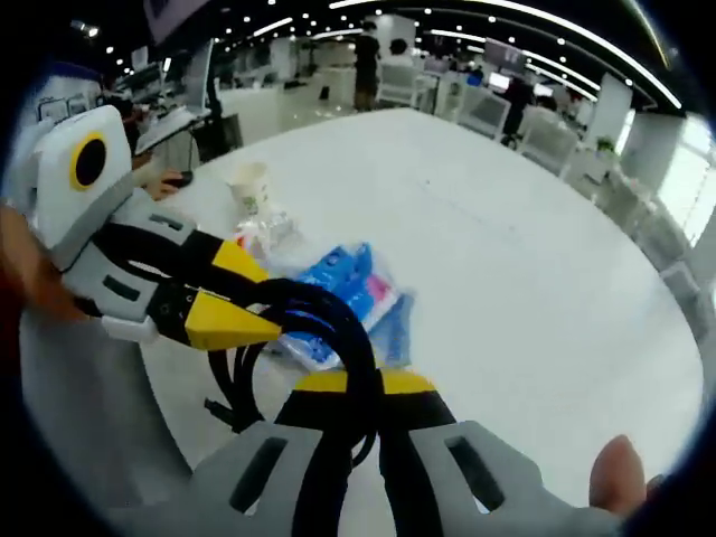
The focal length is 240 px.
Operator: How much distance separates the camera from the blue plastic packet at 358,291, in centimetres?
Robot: The estimated depth of the blue plastic packet at 358,291 from the camera is 25.0 centimetres.
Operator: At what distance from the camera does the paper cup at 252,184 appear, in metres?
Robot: The paper cup at 252,184 appears at a camera distance of 0.314 metres.
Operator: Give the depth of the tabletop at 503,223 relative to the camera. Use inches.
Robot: From the lens, the tabletop at 503,223 is about 15.6 inches away.
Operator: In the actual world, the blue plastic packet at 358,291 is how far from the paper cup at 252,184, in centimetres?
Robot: Measured in 3D, the distance from the blue plastic packet at 358,291 to the paper cup at 252,184 is 22.9 centimetres.
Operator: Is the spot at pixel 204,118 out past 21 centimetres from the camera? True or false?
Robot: True.
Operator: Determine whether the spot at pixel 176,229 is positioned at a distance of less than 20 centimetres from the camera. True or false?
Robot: True.
